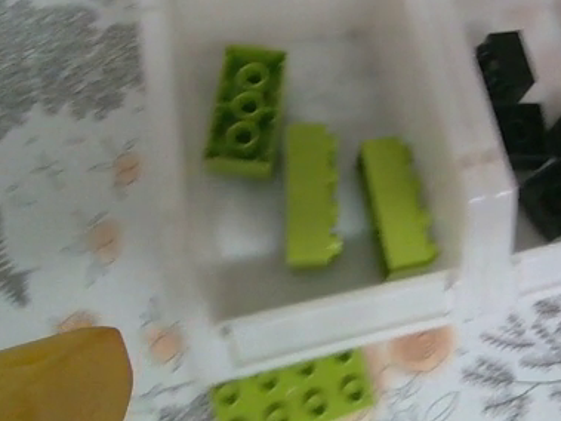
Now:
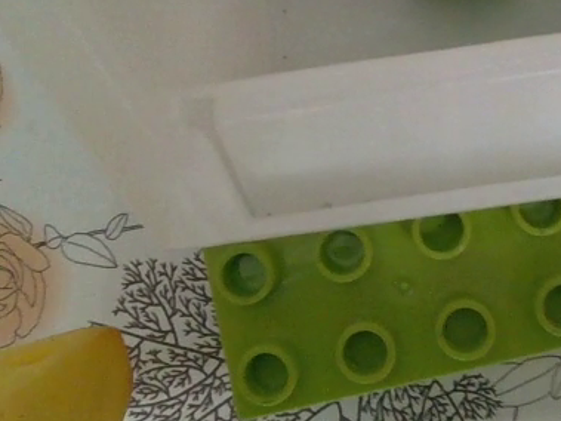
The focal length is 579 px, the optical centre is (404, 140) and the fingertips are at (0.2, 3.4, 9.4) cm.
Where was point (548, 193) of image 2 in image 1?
[342, 347]
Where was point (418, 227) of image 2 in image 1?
[296, 367]
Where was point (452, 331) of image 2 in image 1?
[311, 408]
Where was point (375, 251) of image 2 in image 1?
[279, 379]
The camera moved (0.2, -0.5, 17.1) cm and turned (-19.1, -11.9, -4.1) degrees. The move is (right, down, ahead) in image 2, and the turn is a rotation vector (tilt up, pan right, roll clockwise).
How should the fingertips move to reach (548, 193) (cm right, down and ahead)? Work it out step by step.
In image 1: (342, 347)
Lens distortion: small
With the camera's turn undone = (342, 347) rotated by (19.1, 11.9, 4.1) degrees = (457, 145)
Disparity in x = 457 - 548 = -91 px
Pixels from centre = 457 - 404 = 53 px
Depth = (focal length · move right - pixels from centre · move ahead) / disparity = (579 · 0.2 - 53 · 17.1) / (-91) = (115.8 - 906.3) / (-91) = -790.5 / (-91) = 8.7 cm
Right of the camera = (x - centre x) · depth / focal length = (548 - 404) · 8.7 / 579 = 2.2 cm
Down from the camera = (y - centre y) · depth / focal length = (193 - 140) · 8.7 / 579 = 0.8 cm
From the fingertips = (right, down, depth) - fingertips = (2.2, 0.8, 8.7) - (0.2, 3.4, 9.4) = (2.0, -2.6, -0.7) cm
If I closed now, would that point be between the fingertips? no
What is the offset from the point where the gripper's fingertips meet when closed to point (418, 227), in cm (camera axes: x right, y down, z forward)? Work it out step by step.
In image 1: (296, 367)
Lens distortion: small
With the camera's turn undone = (296, 367) rotated by (19.1, 11.9, 4.1) degrees = (414, 158)
Disparity in y = 158 - 227 = -69 px
Pixels from centre = 158 - 140 = 18 px
Depth = (focal length · move down - pixels from centre · move ahead) / disparity = (579 · (-0.5) - 18 · 17.1) / (-69) = (-289.5 - 307.8) / (-69) = -597.3 / (-69) = 8.7 cm
Right of the camera = (x - centre x) · depth / focal length = (418 - 404) · 8.7 / 579 = 0.2 cm
Down from the camera = (y - centre y) · depth / focal length = (227 - 140) · 8.7 / 579 = 1.3 cm
From the fingertips = (right, down, depth) - fingertips = (0.2, 1.3, 8.7) - (0.2, 3.4, 9.4) = (0.0, -2.1, -0.7) cm
If I closed now, would that point be between the fingertips? no
